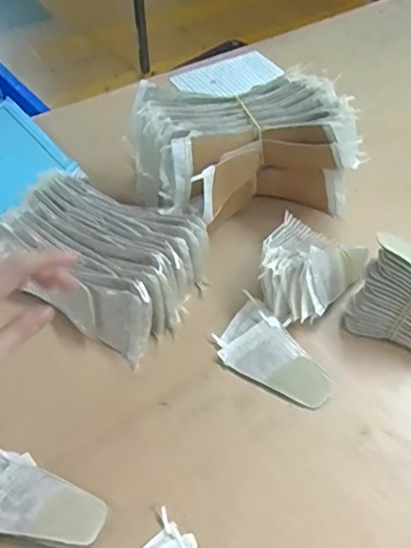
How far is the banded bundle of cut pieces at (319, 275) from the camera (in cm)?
57.7
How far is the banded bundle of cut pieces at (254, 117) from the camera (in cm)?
65.4
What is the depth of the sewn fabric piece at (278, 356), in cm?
53.1
